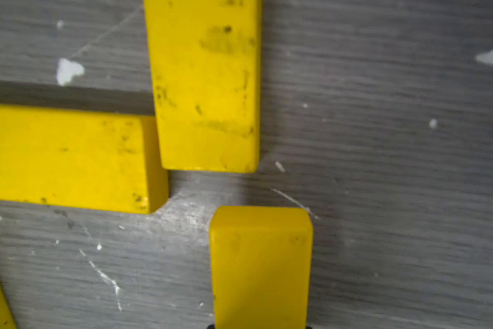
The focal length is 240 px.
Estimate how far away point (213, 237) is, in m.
0.068
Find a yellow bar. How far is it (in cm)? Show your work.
Pixel: (203, 18)
Opposite edges: (152, 77), (259, 77)
Apparent size = 259 - 152 = 107 px
Physical size ~ 3.0 cm
Depth = focal length * physical size / apparent size = 240 * 3.0 / 107 = 6.7 cm
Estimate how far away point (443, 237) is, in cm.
8.8
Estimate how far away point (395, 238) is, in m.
0.090
